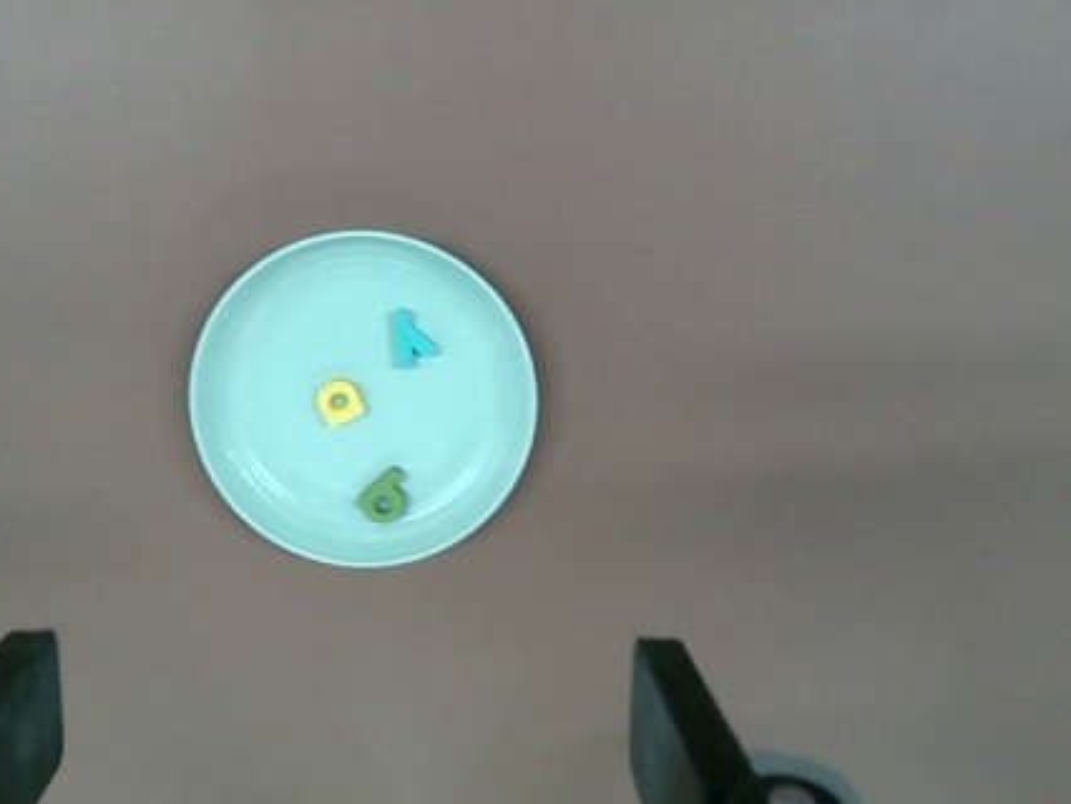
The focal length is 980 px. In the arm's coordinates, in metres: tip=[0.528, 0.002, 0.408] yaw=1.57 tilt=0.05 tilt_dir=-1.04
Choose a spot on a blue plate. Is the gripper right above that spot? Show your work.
Blue plate: at (388, 325)
Spot straight below the gripper: (422, 310)
Offset right in the picture ≈ -0.020 m
Offset up in the picture ≈ -0.009 m
Picture right, in the arm's axes = (cos(yaw), sin(yaw)) = (cos(1.57), sin(1.57)) = (0.001, 1.000)
Picture up, in the arm's axes = (-sin(yaw), cos(yaw)) = (-1.000, 0.001)
Move = offset right · picture right + offset up · picture up = -0.020 · (0.001, 1.000) + (-0.009) · (-1.000, 0.001) = (0.009, -0.020) m
Goal = tip + move = (0.528, 0.002) + (0.009, -0.020) = (0.537, -0.018) m
Length of the move = √(0.009² + (-0.020)²) = 0.022 m
Lined up (within 0.02 m)? 0.022 ≥ 0.02, so no
